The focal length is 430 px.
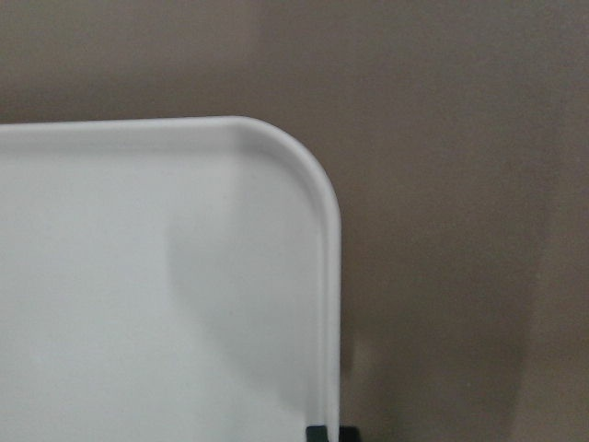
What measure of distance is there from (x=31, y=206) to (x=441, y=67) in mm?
178

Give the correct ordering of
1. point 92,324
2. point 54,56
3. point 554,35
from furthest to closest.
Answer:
point 54,56 > point 92,324 > point 554,35

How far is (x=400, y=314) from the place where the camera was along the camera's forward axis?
176 mm

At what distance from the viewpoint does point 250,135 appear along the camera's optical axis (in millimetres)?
160

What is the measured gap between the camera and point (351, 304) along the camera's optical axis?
182 mm

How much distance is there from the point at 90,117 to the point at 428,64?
0.17 m

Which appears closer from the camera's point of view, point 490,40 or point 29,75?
point 490,40

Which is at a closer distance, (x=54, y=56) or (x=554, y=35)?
(x=554, y=35)

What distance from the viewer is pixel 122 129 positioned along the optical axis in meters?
0.17

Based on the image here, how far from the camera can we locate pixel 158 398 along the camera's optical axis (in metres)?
0.17

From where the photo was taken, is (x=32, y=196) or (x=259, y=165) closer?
(x=259, y=165)

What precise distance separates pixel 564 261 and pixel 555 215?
0.02 metres

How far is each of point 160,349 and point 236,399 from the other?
0.04 meters

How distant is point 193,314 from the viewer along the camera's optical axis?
0.17 m

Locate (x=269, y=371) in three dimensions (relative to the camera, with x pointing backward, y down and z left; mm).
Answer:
(-163, 58, 10)

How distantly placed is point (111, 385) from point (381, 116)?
15.6 centimetres

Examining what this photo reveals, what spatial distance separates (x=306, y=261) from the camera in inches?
6.29

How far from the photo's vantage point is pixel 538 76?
0.490 ft

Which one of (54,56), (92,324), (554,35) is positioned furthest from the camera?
(54,56)

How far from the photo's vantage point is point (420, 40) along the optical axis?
0.16m

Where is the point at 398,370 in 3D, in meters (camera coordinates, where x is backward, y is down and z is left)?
(-0.179, 0.064, -0.043)

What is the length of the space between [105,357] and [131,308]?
2.4 cm

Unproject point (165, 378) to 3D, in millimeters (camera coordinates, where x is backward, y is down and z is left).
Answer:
(-171, 64, 52)
